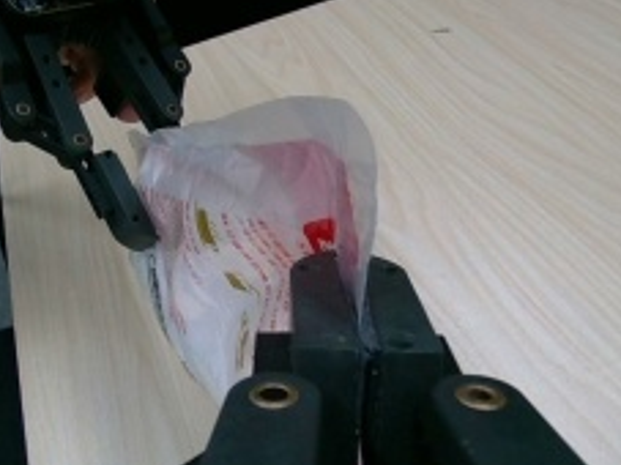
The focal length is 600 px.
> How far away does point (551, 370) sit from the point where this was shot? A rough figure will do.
Approximately 11 in.
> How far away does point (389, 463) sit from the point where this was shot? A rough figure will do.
Approximately 3 in.
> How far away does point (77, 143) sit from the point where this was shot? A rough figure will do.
Approximately 9 in.
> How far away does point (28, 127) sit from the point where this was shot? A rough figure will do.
Approximately 9 in.
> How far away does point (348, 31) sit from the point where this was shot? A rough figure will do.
Approximately 21 in.
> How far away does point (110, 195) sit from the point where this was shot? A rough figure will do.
Approximately 9 in.
